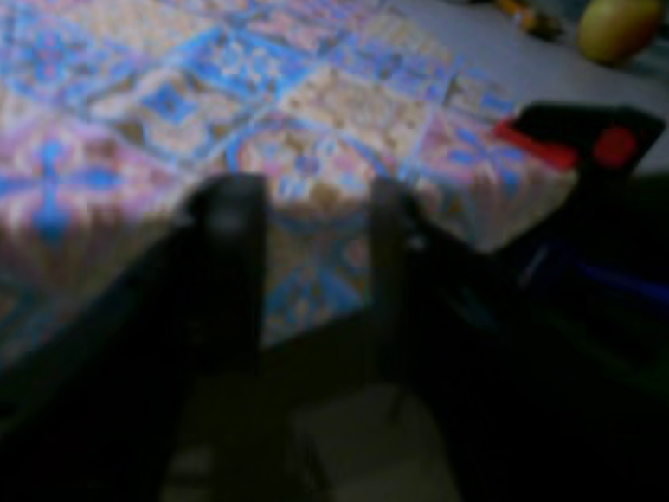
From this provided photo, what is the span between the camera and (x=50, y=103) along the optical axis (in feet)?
0.806

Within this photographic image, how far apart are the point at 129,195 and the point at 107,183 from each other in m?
0.013

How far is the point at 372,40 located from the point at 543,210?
20.9 cm

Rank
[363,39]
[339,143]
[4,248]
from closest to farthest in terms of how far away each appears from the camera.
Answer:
[4,248] < [339,143] < [363,39]

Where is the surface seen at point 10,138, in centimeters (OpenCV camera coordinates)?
(-15.7, -5.5, 22.0)

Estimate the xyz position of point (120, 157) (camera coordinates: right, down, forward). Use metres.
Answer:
(-0.106, -0.046, 0.228)

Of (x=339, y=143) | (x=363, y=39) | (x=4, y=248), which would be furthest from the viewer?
(x=363, y=39)

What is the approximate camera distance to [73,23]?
1.026 feet

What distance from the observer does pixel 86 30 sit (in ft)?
1.014

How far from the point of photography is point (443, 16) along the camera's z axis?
509 millimetres

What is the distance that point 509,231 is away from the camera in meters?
0.309

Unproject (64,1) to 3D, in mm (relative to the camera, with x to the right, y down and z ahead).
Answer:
(-197, -182, 333)

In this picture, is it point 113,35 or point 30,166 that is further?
point 113,35

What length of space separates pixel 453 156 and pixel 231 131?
136 millimetres

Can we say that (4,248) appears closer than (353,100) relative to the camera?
Yes

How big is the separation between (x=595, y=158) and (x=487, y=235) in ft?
0.295

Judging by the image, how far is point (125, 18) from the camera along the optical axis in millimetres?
334

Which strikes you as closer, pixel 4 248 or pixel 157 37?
pixel 4 248

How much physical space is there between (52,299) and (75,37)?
19.8 centimetres

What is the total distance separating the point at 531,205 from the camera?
0.306 meters

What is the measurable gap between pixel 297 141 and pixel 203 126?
0.053 metres

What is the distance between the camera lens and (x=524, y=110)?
0.325m

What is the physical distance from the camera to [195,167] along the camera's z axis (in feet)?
0.774
